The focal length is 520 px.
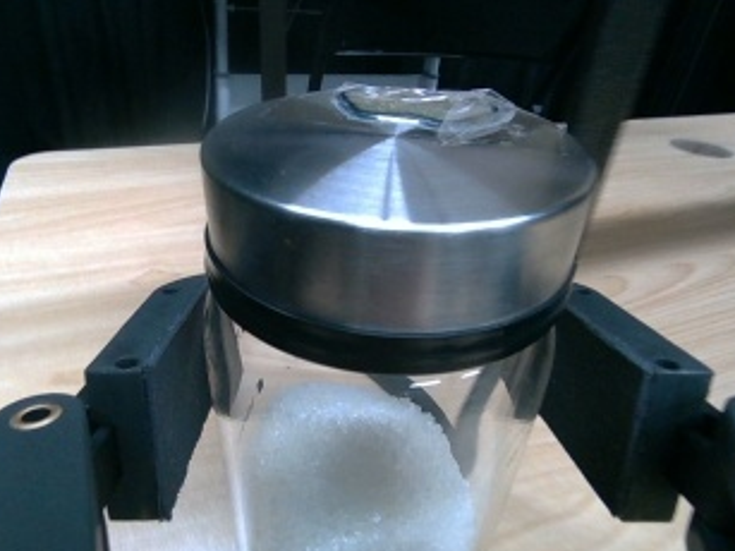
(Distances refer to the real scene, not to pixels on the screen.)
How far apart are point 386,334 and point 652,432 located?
41 mm

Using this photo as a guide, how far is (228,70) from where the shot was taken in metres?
1.540

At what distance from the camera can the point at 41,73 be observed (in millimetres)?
1631

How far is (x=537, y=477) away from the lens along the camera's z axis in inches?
6.80

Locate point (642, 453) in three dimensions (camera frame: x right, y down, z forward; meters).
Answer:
(0.038, 0.025, 0.076)

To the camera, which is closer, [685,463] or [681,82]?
[685,463]

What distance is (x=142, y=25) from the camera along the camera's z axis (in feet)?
5.522

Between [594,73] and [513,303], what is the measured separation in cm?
6.4

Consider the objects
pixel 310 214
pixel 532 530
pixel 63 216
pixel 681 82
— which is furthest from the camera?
pixel 681 82

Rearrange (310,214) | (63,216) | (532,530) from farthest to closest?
(63,216)
(532,530)
(310,214)

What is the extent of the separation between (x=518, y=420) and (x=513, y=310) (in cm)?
2.2

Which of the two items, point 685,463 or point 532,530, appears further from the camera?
point 532,530

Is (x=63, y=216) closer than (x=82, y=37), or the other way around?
(x=63, y=216)

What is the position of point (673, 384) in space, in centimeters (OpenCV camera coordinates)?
(4.1, 1.5, 7.3)

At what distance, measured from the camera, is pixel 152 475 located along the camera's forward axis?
0.229 ft

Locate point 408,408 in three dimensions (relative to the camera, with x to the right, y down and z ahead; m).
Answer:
(0.005, 0.018, 0.069)

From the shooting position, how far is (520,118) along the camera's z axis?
8.8 centimetres

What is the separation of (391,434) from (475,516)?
0.024m

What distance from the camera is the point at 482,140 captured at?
0.258 feet

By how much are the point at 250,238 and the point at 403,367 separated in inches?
1.00

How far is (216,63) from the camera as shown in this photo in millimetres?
1544

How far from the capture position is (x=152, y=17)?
1.684 meters
